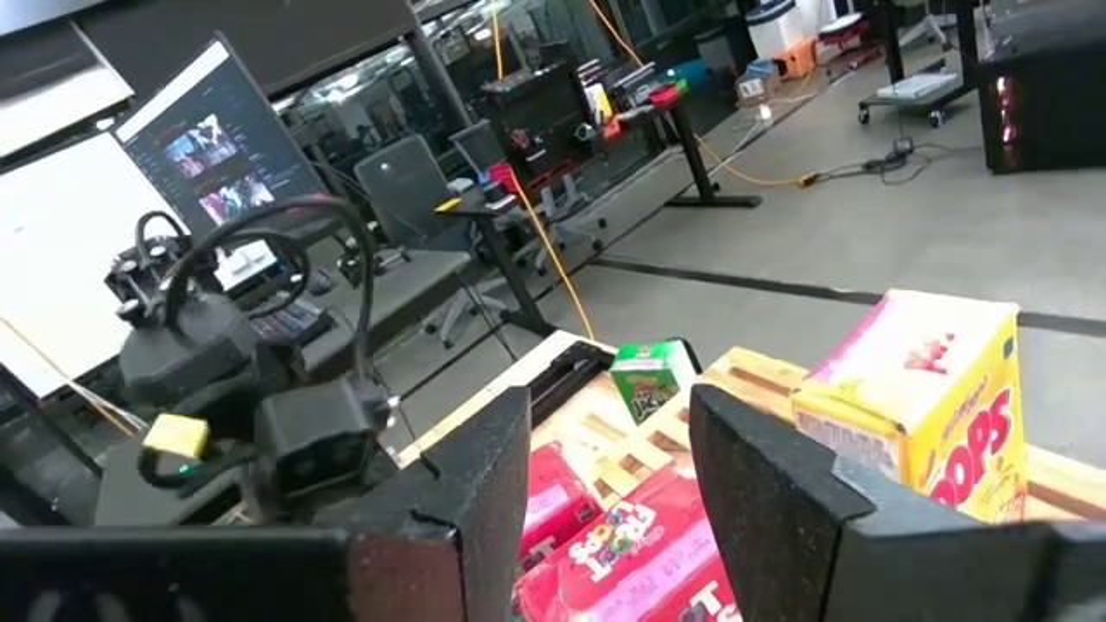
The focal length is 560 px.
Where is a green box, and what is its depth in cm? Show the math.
Pixel: (654, 374)
Edge pixels: (618, 389), (688, 355)
Apparent span = sqrt((688 - 618)**2 + (389 - 355)**2) = 78 px
True span ~ 8.2 cm
Distance = focal length * true span / apparent span = 560 * 8.2 / 78 = 58.9 cm
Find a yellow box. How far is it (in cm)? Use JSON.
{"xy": [908, 399], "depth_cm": 17.4}
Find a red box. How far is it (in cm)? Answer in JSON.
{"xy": [635, 571], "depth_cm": 16.5}
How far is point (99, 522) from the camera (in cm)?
99.3
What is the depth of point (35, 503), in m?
2.91
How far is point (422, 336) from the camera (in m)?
3.58
